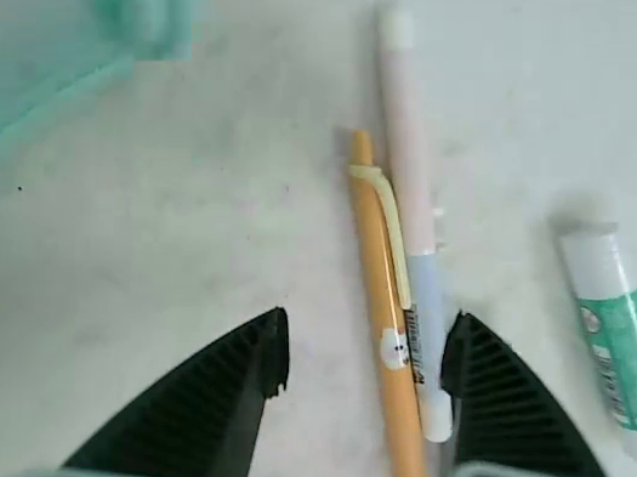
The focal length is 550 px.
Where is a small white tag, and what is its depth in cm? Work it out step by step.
Location: (396, 356)
Endpoints: (394, 329), (394, 369)
Size in the image = 369 - 329 = 40 px
Real size ≈ 1.3 cm
Distance from the camera = focal length × real size / size in the image = 550 × 1.3 / 40 = 17.9 cm
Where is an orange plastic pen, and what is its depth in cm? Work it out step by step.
Location: (398, 392)
Endpoints: (377, 353), (407, 349)
Size in the image = √((407 - 377)² + (353 - 349)²) = 30 px
Real size ≈ 1.0 cm
Distance from the camera = focal length × real size / size in the image = 550 × 1.0 / 30 = 18.3 cm
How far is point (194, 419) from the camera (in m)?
0.09
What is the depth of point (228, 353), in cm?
10.2
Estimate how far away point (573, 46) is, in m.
0.20
